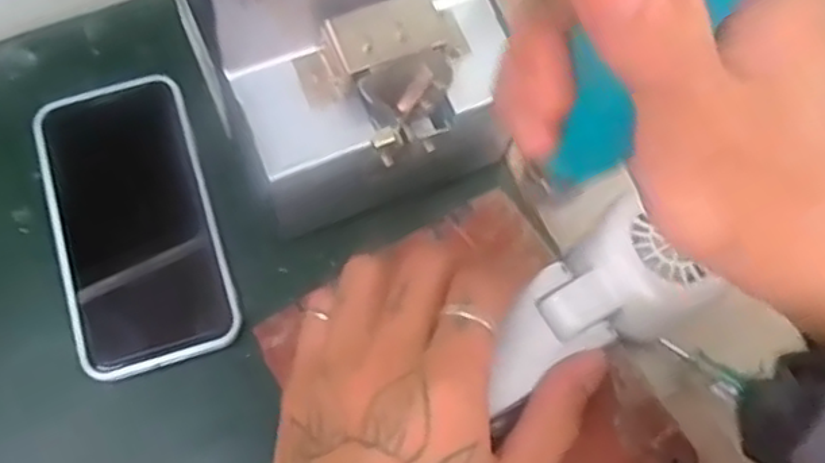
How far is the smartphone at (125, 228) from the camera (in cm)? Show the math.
Edge pixels: (94, 89), (170, 364)
Physical span parallel to the image plane ≈ 13.9 cm
Apparent span = sqrt((170 - 94)^2 + (364 - 89)^2) = 285 px
Focal length ≈ 810 px
Depth = focal length * physical span / apparent span = 810 * 13.9 / 285 = 39.5 cm
